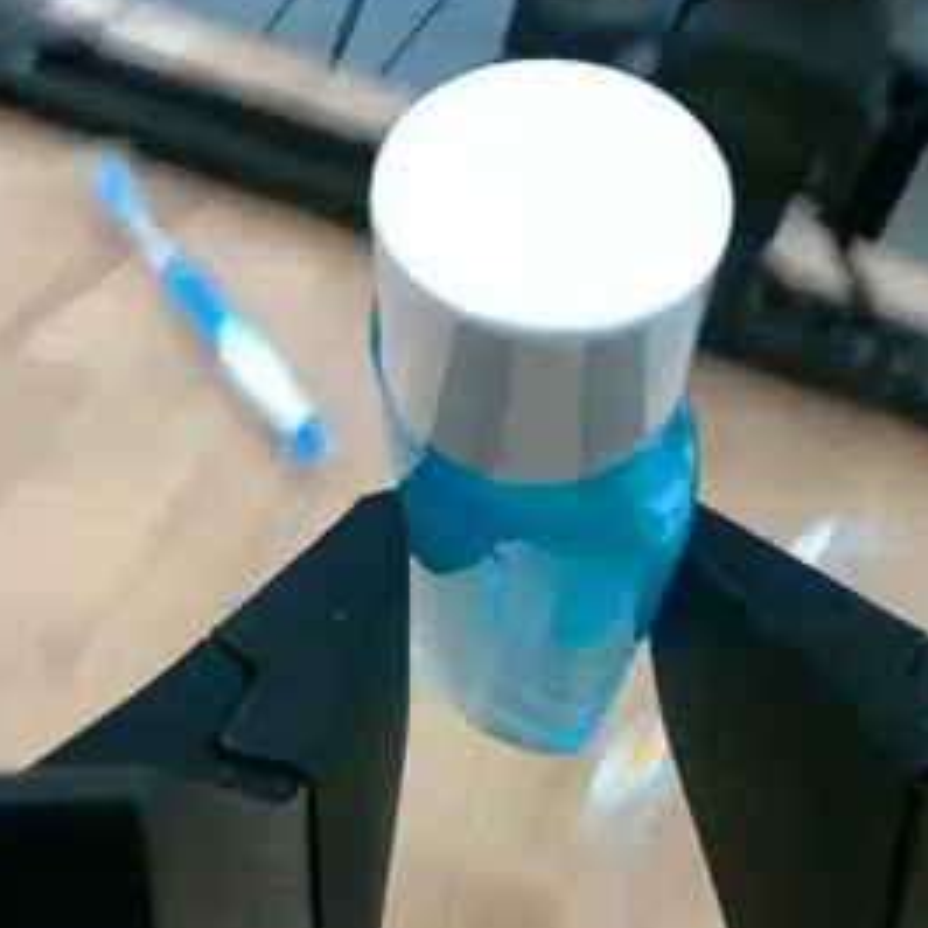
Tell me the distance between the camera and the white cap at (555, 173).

Approximately 70 millimeters.

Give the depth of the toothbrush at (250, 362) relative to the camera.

Approximately 415 millimeters.

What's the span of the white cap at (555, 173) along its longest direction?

Approximately 28 millimeters.

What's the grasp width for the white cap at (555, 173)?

Approximately 20 millimeters.

